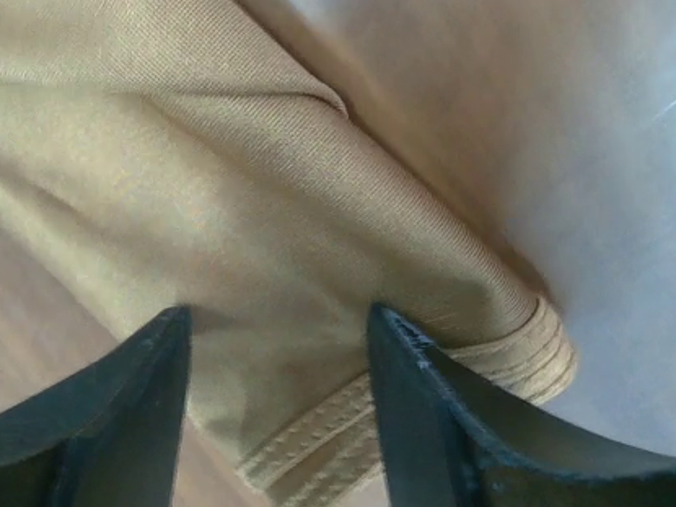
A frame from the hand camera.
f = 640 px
Which has the larger depth value, point [492, 388] or point [395, 454]? Reply in plain English.
Answer: Of point [492, 388] and point [395, 454], the camera is farther from point [395, 454].
dist point [395, 454] to point [178, 95]? (in mm) Reply in plain English.
Answer: The real-world distance between point [395, 454] and point [178, 95] is approximately 81 millimeters.
Tell me the distance from the viewpoint to point [113, 471]. (in mm) Reply in plain English.
Answer: The distance from the camera to point [113, 471] is 82 millimeters.
